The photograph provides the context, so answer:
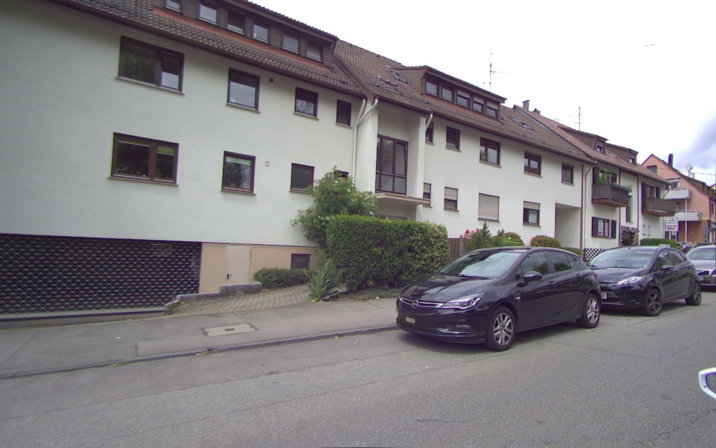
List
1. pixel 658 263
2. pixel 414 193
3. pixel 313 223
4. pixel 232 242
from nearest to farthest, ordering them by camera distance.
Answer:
pixel 658 263, pixel 232 242, pixel 313 223, pixel 414 193

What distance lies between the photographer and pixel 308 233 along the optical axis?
13.7m

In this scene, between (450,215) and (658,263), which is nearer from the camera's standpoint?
(658,263)

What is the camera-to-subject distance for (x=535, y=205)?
21074 millimetres

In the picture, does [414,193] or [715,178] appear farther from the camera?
[715,178]

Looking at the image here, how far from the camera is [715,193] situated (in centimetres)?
5693

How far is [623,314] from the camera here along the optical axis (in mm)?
7261

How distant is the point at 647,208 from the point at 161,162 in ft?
108

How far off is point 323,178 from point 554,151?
15067 mm

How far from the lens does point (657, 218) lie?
101 ft

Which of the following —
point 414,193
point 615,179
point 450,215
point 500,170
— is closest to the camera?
point 414,193

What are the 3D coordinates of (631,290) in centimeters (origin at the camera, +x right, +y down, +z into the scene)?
(561, 127, 761)

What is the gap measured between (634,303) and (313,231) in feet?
31.2

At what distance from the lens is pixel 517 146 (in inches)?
791

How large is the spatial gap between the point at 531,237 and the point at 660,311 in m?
12.9

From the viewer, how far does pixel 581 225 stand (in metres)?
23.8

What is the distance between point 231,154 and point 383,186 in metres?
6.07

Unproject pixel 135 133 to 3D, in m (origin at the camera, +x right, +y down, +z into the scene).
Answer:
(-6.57, -2.60, 10.70)

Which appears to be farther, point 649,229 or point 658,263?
point 649,229

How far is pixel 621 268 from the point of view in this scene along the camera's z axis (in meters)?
7.98

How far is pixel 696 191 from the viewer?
47245 millimetres

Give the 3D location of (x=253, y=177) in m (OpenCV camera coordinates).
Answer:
(-3.66, -1.59, 12.51)

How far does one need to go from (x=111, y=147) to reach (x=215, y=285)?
483 cm
